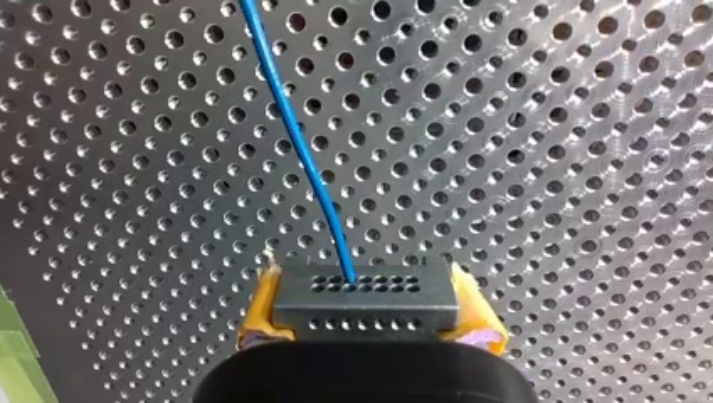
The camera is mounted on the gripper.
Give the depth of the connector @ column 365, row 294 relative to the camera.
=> Roughly 11.5cm.
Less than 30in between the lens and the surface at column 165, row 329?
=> Yes
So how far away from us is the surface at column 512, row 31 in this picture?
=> Close to 23.4cm.
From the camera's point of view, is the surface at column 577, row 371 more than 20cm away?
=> Yes
